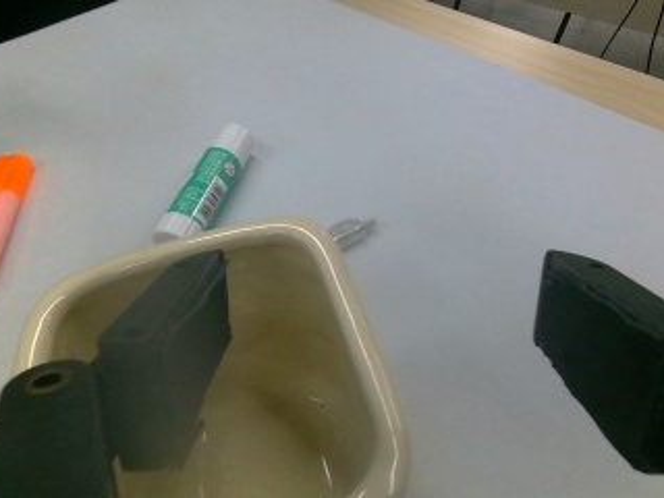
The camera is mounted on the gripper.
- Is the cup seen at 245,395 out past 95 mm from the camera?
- Yep.
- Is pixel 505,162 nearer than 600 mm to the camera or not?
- Yep.
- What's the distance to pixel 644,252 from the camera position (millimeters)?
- It's 239 mm away.
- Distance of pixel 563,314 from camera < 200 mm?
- Yep.
